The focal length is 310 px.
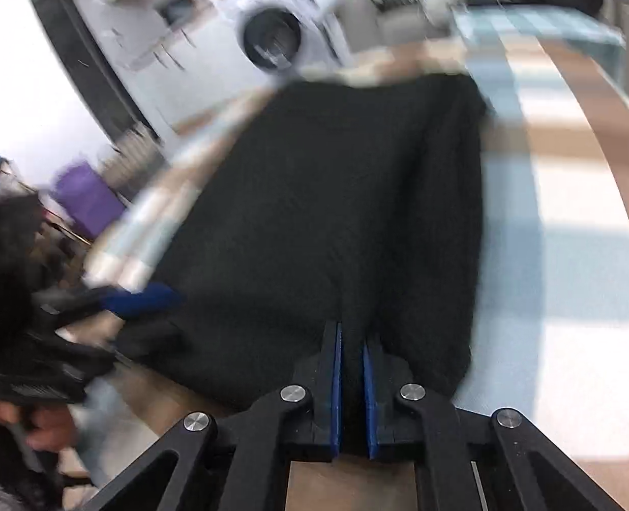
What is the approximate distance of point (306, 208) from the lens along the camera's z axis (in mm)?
200

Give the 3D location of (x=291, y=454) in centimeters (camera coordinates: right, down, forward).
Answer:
(-0.7, 5.0, 6.7)

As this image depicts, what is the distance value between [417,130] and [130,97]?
3.14m

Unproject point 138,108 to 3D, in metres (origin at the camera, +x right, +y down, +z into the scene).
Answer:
(-1.742, -1.401, 2.436)

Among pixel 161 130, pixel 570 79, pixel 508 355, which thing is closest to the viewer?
pixel 508 355

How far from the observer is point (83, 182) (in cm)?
125.5

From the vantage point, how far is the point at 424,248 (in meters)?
0.15

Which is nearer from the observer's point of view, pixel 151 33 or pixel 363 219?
pixel 363 219

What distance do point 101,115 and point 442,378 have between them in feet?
11.56

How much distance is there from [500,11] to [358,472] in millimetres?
1601

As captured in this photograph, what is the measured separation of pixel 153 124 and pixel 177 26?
3.533 ft

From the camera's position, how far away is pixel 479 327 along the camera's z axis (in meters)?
0.13

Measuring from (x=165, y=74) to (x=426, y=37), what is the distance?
2209mm

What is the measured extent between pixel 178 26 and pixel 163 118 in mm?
1043

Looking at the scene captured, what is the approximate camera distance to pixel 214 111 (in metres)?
2.44

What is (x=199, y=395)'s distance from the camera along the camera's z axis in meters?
0.17

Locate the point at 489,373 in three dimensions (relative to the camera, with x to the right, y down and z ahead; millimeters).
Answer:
(76, 53, 114)

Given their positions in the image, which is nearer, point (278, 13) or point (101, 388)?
point (101, 388)

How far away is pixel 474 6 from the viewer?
0.95 metres

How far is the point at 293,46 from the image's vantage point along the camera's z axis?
5.446 ft

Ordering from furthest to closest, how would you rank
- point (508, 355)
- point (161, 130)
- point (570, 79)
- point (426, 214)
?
point (161, 130), point (570, 79), point (426, 214), point (508, 355)

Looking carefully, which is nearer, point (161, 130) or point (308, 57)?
point (308, 57)

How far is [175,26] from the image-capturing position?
1.81 metres
